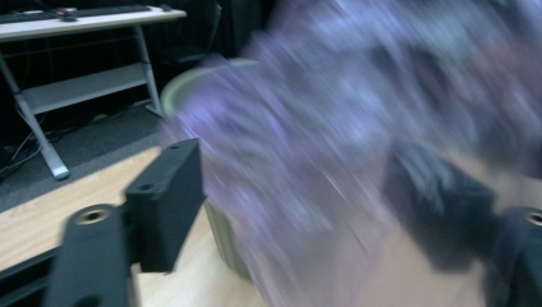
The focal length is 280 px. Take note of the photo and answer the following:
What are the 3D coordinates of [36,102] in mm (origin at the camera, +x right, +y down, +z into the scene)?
(-1323, -287, 1551)

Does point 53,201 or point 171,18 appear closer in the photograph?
point 53,201

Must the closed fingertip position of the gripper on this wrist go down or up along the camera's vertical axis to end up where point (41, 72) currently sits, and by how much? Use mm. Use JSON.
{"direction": "up", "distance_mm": 487}

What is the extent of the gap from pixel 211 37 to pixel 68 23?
2.802ft

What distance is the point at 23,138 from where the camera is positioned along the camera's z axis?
1.630 m

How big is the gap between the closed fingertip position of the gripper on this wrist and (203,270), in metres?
0.261

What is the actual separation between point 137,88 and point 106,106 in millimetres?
260

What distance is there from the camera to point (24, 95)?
1.508m

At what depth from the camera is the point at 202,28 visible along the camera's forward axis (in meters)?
1.960

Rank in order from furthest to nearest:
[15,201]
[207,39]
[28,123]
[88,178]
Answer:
[207,39] → [28,123] → [15,201] → [88,178]

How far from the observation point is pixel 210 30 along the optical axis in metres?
1.933

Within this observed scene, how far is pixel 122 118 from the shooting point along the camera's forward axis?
6.694ft

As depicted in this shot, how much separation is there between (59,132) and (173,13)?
1087mm

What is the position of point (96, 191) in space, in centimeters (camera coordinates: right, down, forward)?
(-27.8, 6.0, 43.8)

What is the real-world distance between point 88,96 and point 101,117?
0.297m

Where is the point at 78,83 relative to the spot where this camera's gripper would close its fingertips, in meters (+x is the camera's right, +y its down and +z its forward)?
(-1.201, -0.441, 1.590)

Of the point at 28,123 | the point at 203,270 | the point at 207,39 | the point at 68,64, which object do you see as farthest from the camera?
the point at 207,39

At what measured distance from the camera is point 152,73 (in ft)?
6.559

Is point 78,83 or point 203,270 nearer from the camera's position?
point 203,270

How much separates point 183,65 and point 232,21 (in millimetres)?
422

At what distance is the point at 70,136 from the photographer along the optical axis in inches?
71.82

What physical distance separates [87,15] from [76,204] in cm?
148.1

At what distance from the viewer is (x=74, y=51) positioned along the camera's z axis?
5.547 feet

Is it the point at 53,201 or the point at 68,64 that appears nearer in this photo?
the point at 53,201

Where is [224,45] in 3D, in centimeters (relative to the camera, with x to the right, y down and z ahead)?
(-32.3, -74.9, 191.4)

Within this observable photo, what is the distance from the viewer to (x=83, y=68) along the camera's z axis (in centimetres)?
175.7
